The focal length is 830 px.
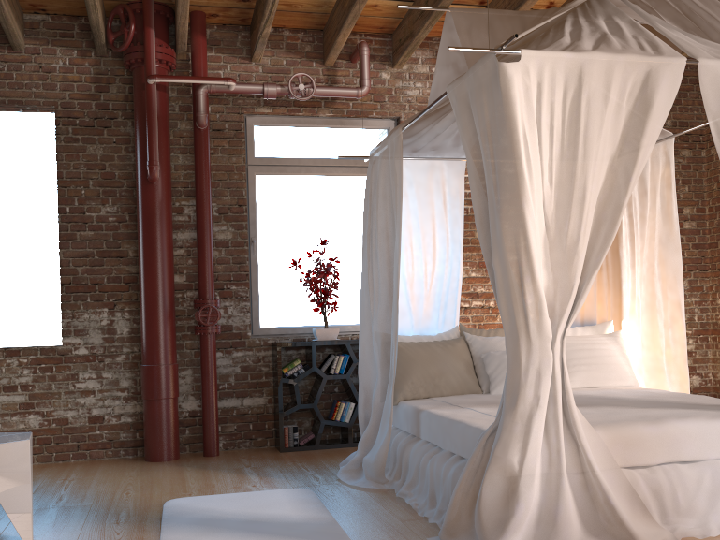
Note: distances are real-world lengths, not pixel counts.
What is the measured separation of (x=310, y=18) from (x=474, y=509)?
14.6ft

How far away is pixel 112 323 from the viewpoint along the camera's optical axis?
6370 millimetres

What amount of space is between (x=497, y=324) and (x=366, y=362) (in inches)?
78.3

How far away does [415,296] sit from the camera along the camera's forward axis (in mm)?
5587

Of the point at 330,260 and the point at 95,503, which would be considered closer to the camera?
the point at 95,503

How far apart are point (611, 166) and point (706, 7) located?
1.09 metres

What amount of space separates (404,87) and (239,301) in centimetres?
226

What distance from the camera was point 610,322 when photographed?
19.4 feet

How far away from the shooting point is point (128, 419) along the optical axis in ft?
20.8

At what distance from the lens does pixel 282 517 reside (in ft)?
13.7

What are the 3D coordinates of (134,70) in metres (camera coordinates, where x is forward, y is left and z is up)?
(6.30, 1.68, 1.48)

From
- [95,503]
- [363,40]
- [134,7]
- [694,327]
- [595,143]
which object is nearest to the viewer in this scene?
[595,143]

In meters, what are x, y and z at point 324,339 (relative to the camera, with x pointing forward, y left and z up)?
(6.49, 0.28, -0.55)

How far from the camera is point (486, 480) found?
333 centimetres

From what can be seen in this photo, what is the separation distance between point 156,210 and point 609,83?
373 cm

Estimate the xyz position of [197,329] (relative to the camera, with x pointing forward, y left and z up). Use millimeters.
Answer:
(6294, 1233, -457)

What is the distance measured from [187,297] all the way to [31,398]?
4.48 feet

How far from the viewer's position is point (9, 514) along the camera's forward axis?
386 cm

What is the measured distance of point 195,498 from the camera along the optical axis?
4710 millimetres

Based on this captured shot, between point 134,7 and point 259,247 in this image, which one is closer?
point 134,7

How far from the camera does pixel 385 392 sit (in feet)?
16.9

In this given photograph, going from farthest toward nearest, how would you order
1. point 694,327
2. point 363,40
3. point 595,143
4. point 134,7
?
point 694,327
point 363,40
point 134,7
point 595,143

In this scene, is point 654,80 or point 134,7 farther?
point 134,7
